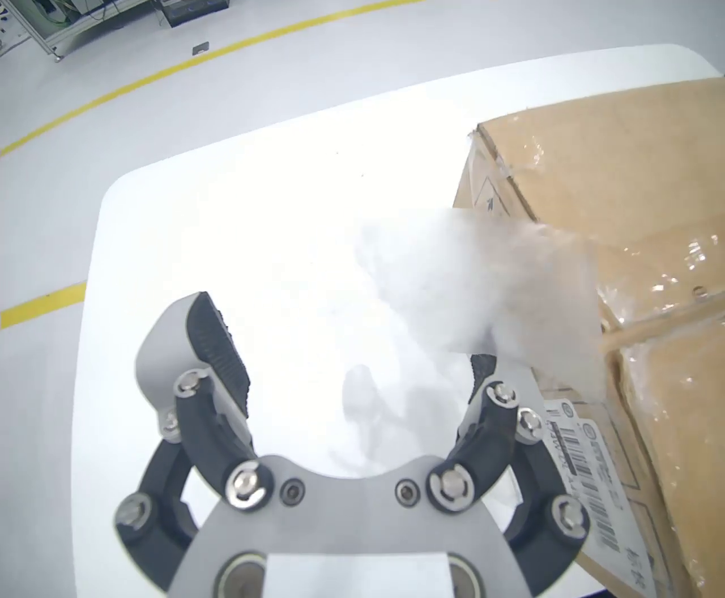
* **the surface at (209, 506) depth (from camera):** 23.9 cm
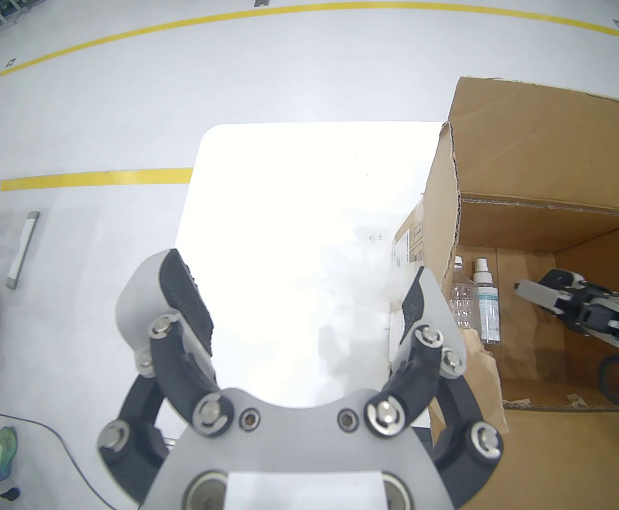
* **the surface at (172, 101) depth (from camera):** 143.5 cm
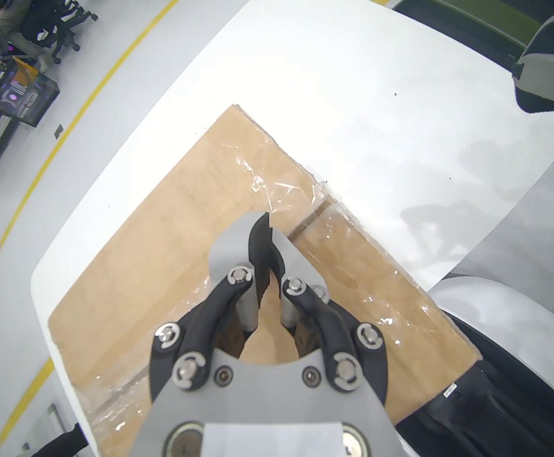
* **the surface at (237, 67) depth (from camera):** 38.6 cm
